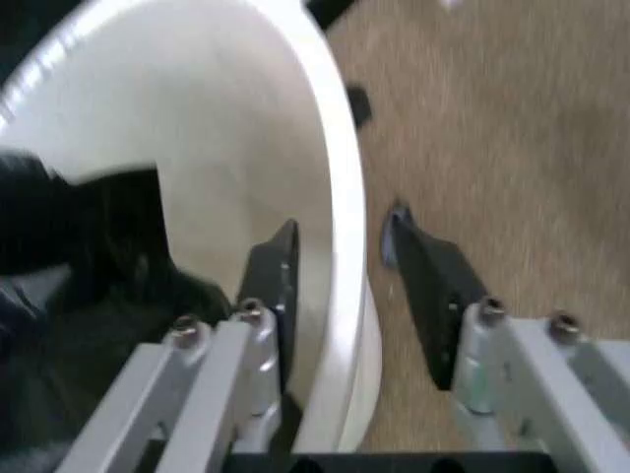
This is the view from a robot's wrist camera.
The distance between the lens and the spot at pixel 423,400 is 12.3 inches.
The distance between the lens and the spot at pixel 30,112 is 5.9 inches.
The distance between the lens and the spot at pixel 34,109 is 5.9 inches.
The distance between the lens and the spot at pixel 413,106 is 15.7 inches.
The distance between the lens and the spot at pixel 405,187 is 14.8 inches.
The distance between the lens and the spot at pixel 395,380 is 12.8 inches.
